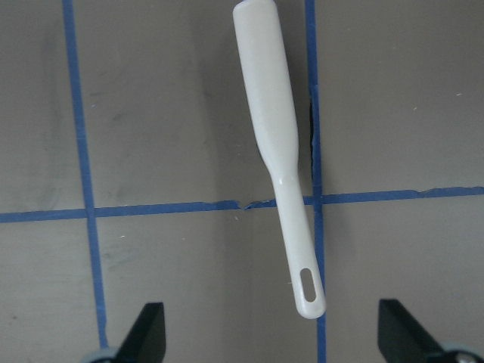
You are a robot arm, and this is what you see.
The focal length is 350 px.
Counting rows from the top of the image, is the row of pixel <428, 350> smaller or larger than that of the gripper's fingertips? larger
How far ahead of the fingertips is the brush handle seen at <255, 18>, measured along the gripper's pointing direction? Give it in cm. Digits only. 15.1
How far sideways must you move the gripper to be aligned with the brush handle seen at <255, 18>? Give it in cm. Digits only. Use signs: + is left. 0.2
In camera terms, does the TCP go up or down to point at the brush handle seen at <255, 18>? up
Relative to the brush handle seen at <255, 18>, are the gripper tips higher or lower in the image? lower
